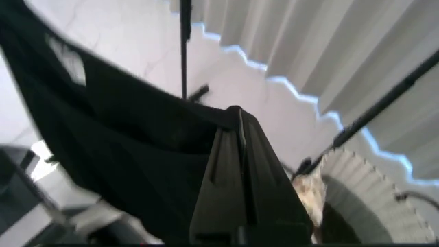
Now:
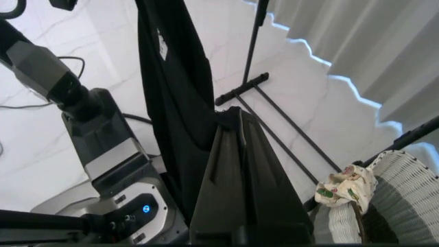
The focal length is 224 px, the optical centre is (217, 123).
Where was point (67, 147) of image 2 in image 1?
out of view
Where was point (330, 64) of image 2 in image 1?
[266, 67]
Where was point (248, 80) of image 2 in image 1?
[188, 97]
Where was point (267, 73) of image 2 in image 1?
[206, 85]
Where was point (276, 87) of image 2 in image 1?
[218, 98]
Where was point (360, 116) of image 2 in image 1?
[301, 114]
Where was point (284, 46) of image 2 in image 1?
[219, 56]
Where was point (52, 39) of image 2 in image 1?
out of view
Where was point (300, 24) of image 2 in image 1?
[230, 30]
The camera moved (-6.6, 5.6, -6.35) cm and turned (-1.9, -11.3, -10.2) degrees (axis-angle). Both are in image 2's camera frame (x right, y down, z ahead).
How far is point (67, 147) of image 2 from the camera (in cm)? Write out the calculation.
Same point in image 1: out of view, so can't triangulate
Estimated depth ≈ 110.0 cm
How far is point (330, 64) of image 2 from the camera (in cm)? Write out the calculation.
Same point in image 1: (266, 67)
Lens distortion: small
With the camera's turn undone = (266, 67) rotated by (1.9, 11.3, 10.2) degrees = (326, 69)
Shift in y = 69 − 64 = 5 px, too small to triangulate
Estimated depth ≈ 141.6 cm
